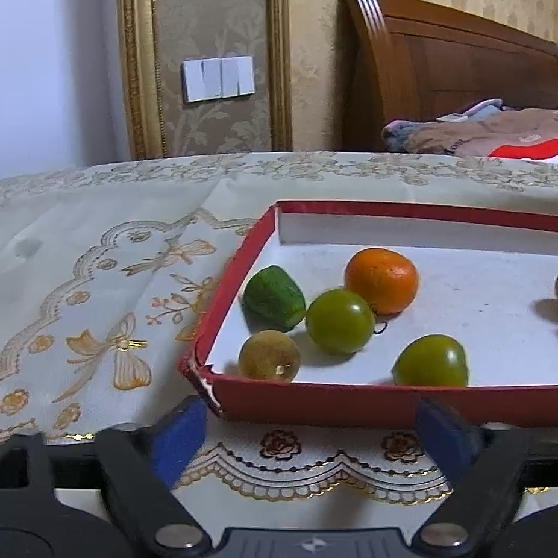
camera-nearest of the small yellowish fruit and the counter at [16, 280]: the small yellowish fruit
the cucumber chunk width: 3.7 cm
the green tomato camera range: 19.1 cm
measured distance the red tray at [498, 407] to the orange at [382, 280]: 10.4 cm
closer: the red tray or the orange: the red tray
